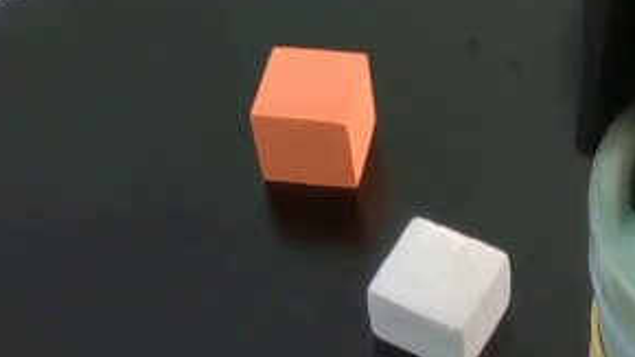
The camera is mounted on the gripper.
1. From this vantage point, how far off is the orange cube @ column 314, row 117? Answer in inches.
Around 18.4 in
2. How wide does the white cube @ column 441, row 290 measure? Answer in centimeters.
Around 4.3 cm
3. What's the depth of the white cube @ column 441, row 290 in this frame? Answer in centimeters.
Around 41.8 cm
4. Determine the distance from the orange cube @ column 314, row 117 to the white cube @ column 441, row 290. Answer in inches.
Around 3.2 in
